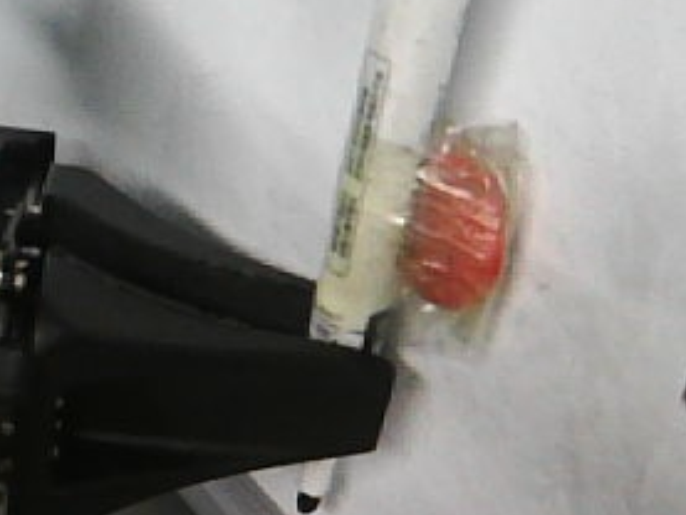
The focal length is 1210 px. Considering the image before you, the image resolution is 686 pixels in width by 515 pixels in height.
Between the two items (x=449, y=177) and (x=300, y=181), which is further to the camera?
(x=300, y=181)

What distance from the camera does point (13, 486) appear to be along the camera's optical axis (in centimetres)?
21.4

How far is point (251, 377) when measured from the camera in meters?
0.23

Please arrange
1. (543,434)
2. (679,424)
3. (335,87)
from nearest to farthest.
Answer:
(679,424), (543,434), (335,87)

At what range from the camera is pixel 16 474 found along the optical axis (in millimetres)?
213

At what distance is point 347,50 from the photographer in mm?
256

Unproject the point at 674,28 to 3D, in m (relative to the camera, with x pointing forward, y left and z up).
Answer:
(0.205, -0.054, 0.037)

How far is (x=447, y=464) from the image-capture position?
25.5cm

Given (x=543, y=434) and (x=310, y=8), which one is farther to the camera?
(x=310, y=8)

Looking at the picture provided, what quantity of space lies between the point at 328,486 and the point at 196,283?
0.216 feet

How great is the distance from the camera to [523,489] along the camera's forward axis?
0.793 ft

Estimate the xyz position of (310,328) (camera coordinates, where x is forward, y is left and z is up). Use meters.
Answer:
(0.248, 0.007, -0.014)

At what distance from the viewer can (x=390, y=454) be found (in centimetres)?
26.5

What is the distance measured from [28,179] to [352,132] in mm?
65

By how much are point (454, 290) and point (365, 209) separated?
2.5 cm

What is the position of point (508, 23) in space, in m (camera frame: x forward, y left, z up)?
(0.227, -0.030, 0.043)

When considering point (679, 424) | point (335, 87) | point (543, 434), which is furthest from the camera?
point (335, 87)

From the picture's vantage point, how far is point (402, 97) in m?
0.22

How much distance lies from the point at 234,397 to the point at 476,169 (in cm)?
6.2

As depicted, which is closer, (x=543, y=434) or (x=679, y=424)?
(x=679, y=424)

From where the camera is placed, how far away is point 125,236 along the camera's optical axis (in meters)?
0.23

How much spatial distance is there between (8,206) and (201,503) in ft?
0.38

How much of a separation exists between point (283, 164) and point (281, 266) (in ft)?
0.08
